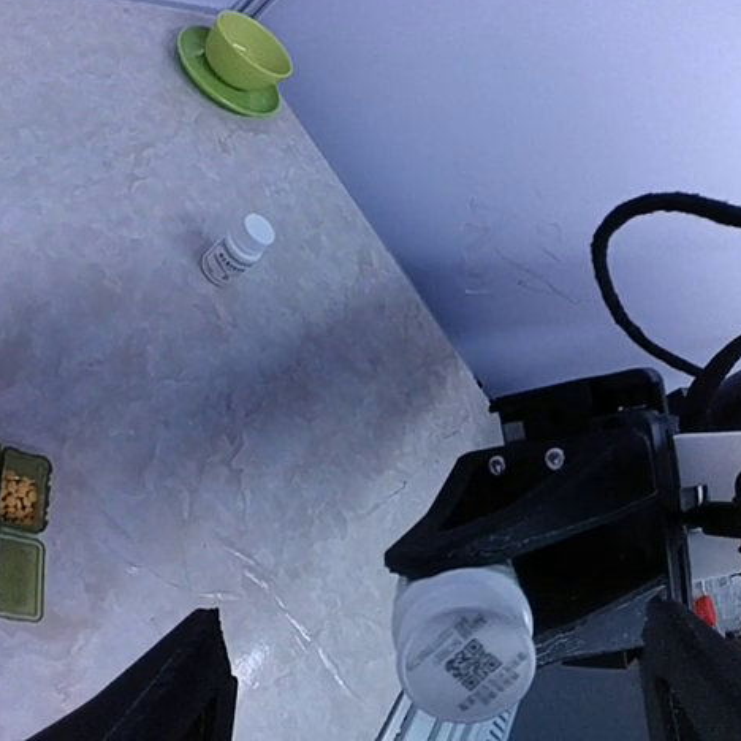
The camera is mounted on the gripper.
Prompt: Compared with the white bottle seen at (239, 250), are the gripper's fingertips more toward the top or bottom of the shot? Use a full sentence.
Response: The gripper's fingertips are nearer the bottom of the shot than the white bottle seen at (239, 250).

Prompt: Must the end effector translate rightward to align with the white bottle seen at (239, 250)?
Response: No.

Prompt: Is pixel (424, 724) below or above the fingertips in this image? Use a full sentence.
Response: Pixel (424, 724) appears below the fingertips in the image.

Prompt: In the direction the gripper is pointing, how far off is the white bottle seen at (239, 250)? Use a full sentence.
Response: Along the tool axis, the white bottle seen at (239, 250) sits beyond the tool tip by 333 millimeters.

